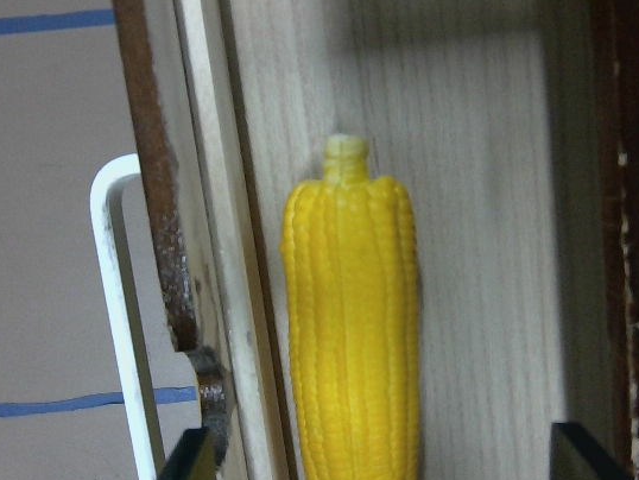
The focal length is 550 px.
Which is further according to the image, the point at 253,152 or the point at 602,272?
the point at 253,152

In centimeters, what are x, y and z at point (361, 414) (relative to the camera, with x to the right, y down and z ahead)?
(1.5, 6.2, 19.6)

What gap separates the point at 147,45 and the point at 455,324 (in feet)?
0.486

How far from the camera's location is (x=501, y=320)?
217 mm

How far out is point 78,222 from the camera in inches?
14.18

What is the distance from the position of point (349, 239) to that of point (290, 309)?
0.036 m

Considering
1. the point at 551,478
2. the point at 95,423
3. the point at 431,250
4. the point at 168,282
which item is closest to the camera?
the point at 551,478

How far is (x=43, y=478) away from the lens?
1.230 feet

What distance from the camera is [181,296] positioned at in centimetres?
16.8

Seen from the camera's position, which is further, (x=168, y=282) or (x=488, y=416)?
(x=488, y=416)

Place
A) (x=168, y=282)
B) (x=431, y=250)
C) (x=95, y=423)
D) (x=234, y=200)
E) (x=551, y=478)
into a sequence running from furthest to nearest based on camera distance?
(x=95, y=423) → (x=431, y=250) → (x=234, y=200) → (x=168, y=282) → (x=551, y=478)

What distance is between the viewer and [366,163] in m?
0.208

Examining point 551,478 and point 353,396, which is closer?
point 551,478

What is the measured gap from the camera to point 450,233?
8.39 inches

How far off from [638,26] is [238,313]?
148mm

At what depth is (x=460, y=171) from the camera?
21.2 cm

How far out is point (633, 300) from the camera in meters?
0.151

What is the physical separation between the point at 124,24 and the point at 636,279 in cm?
16.2

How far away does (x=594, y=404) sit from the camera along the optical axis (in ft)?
0.640

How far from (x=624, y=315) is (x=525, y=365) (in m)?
0.072

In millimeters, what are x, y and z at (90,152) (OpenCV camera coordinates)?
(-146, -56, 356)

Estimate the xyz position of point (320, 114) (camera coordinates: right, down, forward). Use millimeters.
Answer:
(0, -48, 210)

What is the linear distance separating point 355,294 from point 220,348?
0.049 meters
